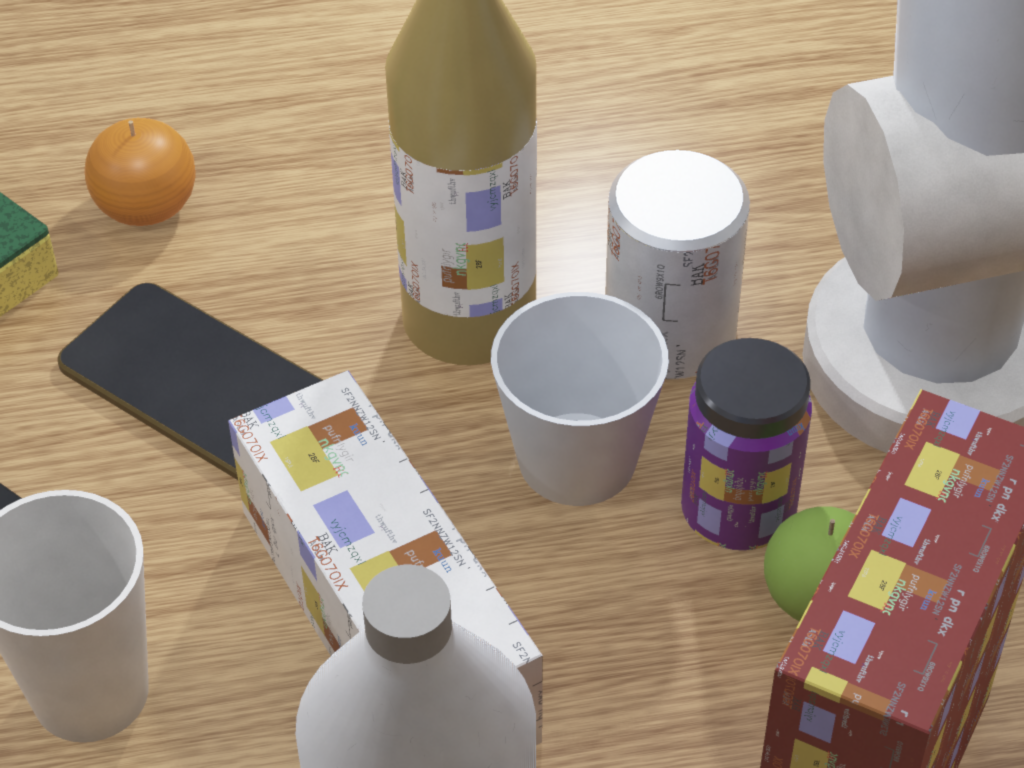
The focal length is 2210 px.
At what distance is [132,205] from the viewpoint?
4.142 feet

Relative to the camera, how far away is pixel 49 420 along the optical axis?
120.4 centimetres

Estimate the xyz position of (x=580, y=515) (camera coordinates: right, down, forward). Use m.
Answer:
(0.036, 0.069, 1.159)

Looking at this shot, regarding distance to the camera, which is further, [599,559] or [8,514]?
[599,559]

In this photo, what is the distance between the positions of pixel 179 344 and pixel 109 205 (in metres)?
0.101

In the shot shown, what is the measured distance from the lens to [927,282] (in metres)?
1.083

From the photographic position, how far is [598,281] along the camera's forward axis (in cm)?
126.7

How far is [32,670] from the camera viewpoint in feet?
3.322

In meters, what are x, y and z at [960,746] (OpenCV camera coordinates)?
(0.207, 0.168, 1.022)

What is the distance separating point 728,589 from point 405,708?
395mm

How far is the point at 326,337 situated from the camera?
124.1cm

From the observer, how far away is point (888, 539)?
89.7 centimetres

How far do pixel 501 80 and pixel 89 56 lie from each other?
1.350 ft

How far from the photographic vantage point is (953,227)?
105.7cm

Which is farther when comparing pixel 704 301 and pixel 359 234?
pixel 359 234

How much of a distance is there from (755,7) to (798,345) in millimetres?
289

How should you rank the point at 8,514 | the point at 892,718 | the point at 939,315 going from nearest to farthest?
the point at 892,718 → the point at 8,514 → the point at 939,315
